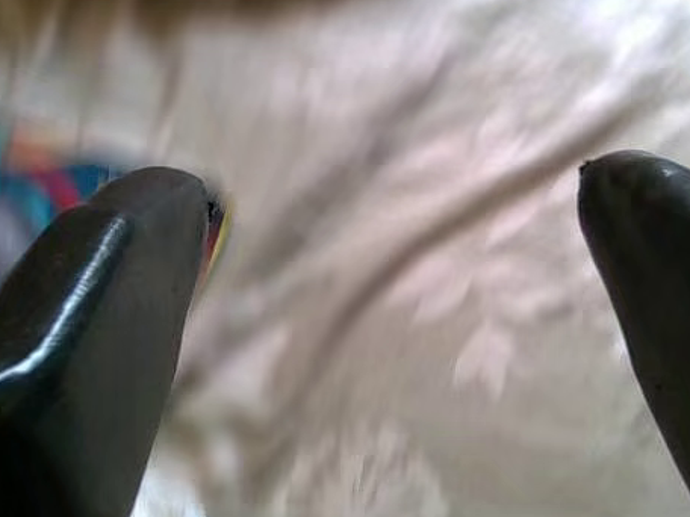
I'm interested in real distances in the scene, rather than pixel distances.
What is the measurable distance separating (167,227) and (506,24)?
1.111 ft

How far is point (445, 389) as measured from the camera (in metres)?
0.238

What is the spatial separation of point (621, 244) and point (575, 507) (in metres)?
0.171

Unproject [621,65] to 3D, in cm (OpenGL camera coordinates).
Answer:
(17.2, 12.1, -36.0)

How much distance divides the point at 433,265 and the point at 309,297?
5.8cm

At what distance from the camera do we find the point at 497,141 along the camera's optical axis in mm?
310

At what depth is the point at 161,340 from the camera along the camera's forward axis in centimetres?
8.3

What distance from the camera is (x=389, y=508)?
0.699 ft

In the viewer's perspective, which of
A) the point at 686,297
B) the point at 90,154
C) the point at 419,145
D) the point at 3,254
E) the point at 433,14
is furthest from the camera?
the point at 433,14

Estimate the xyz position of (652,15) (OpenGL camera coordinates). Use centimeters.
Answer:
(21.4, 16.9, -39.7)

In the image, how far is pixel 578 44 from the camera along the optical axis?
1.197 ft

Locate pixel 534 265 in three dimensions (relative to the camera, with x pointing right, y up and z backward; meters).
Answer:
(0.087, -0.003, -0.273)

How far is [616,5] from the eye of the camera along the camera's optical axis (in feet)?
1.299

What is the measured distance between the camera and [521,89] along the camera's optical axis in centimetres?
33.3

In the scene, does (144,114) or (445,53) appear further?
(445,53)

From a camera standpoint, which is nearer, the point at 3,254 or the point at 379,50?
the point at 3,254

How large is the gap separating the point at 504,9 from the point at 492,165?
5.32 inches

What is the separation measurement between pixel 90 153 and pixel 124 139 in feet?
0.060

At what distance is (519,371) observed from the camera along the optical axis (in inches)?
9.65

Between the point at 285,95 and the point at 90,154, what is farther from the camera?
the point at 285,95

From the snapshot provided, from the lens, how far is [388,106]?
30.9cm

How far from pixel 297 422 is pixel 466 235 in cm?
11.4

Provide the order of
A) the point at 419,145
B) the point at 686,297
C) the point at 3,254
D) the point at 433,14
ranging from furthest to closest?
1. the point at 433,14
2. the point at 419,145
3. the point at 3,254
4. the point at 686,297
